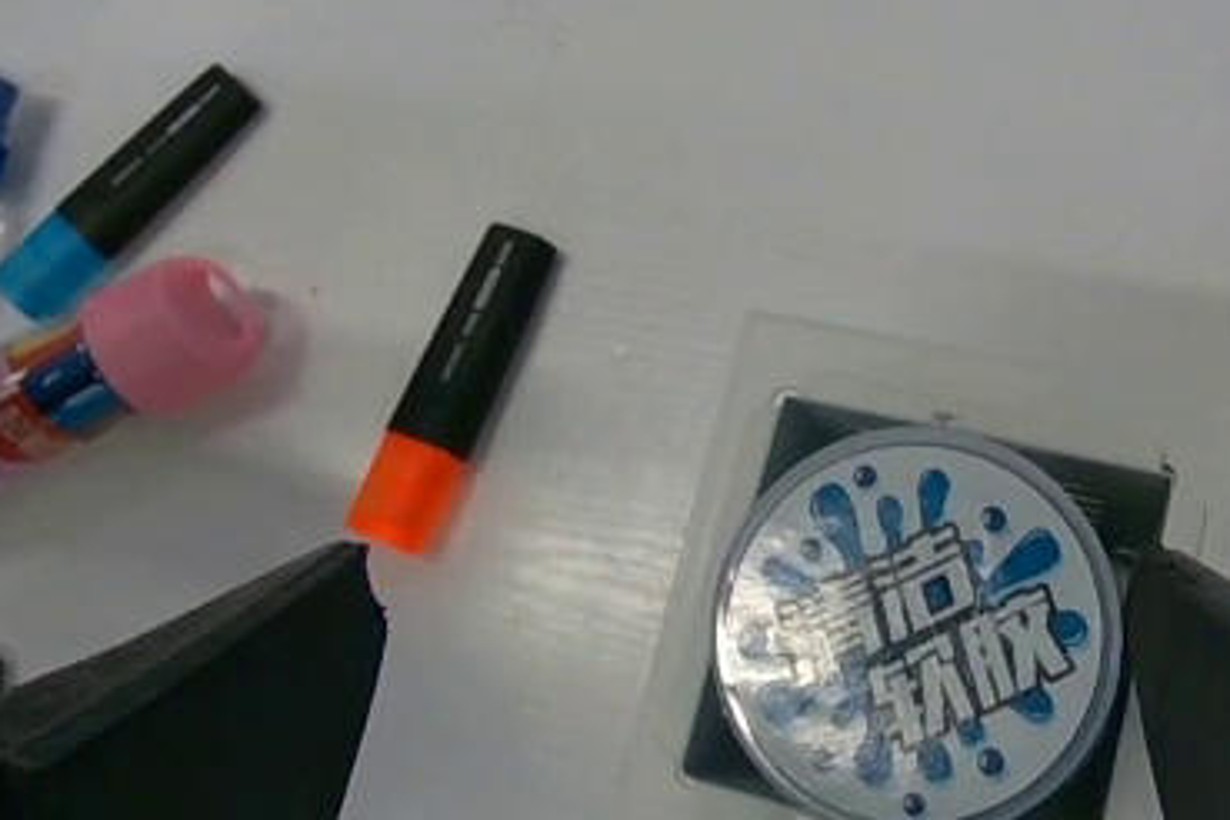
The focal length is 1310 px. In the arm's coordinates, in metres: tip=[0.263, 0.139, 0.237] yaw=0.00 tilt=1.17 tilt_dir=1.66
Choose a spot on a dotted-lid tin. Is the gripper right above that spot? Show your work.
Dotted-lid tin: pixel (921, 635)
Going straight down, the gripper lands at: (839, 636)
Offset right in the image: about 0.013 m
Offset up in the image: about -0.001 m
Image right, in the arm's axes = (cos(yaw), sin(yaw)) = (cos(0.00), sin(0.00)) = (1.000, 0.000)
Image up, in the arm's axes = (-sin(yaw), cos(yaw)) = (0.000, 1.000)
Move = offset right * image right + offset up * image up = 0.013 * (1.000, 0.000) + (-0.001) * (0.000, 1.000) = (0.013, -0.001) m
New position = tip + move = (0.263, 0.139) + (0.013, -0.001) = (0.276, 0.138) m
Length of the move = sqrt(0.013^2 + (-0.001)^2) = 0.013 m
Lined up (within 0.02 m)? 0.013 < 0.02, so yes
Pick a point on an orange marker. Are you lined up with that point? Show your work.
Orange marker: pixel (411, 495)
Going straight down, the gripper lands at: (839, 636)
Offset right in the image: about -0.154 m
Offset up in the image: about 0.060 m
Image right, in the arm's axes = (cos(yaw), sin(yaw)) = (cos(0.00), sin(0.00)) = (1.000, 0.000)
Image up, in the arm's axes = (-sin(yaw), cos(yaw)) = (0.000, 1.000)
Move = offset right * image right + offset up * image up = -0.154 * (1.000, 0.000) + 0.060 * (0.000, 1.000) = (-0.154, 0.060) m
New position = tip + move = (0.263, 0.139) + (-0.154, 0.060) = (0.109, 0.199) m
Length of the move = sqrt((-0.154)^2 + 0.060^2) = 0.165 m
Lined up (within 0.02 m)? 0.165 >= 0.02, so no
